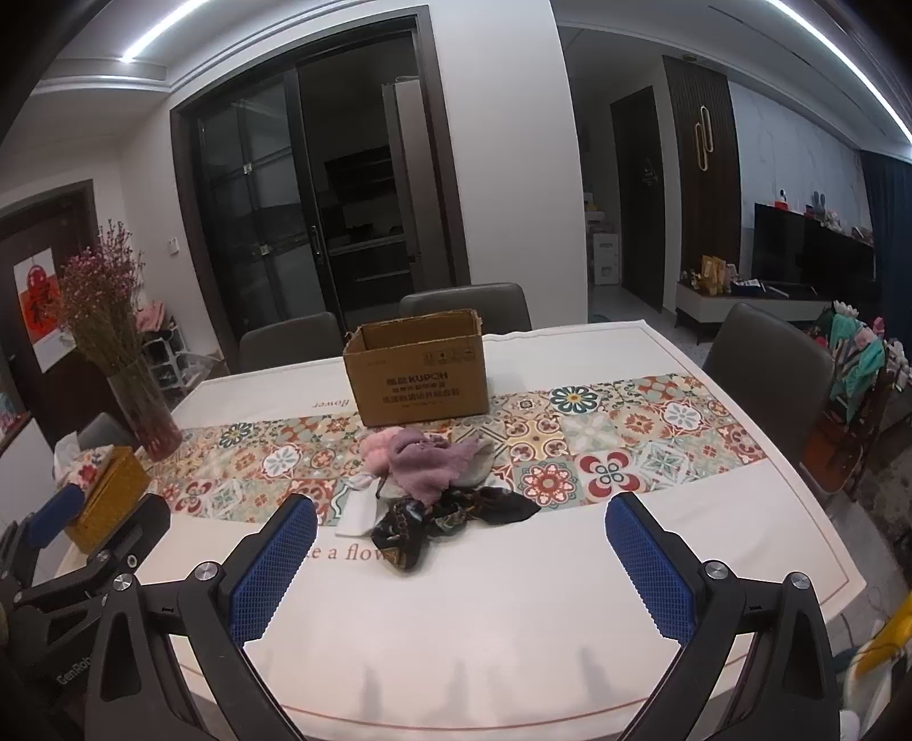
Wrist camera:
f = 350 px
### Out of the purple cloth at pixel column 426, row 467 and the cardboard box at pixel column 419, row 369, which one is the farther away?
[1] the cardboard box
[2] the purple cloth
1

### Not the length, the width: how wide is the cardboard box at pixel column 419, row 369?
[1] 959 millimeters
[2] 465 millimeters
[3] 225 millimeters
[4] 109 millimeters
3

